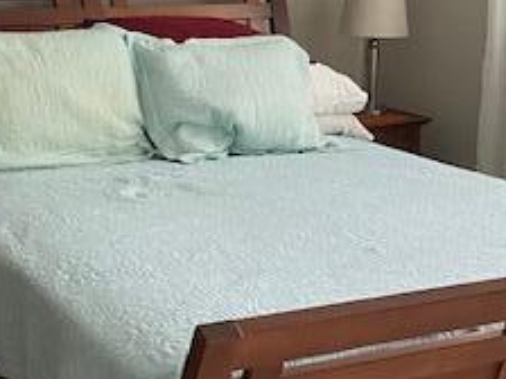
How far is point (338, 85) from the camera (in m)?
3.953
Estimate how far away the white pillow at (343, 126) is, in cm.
391.4
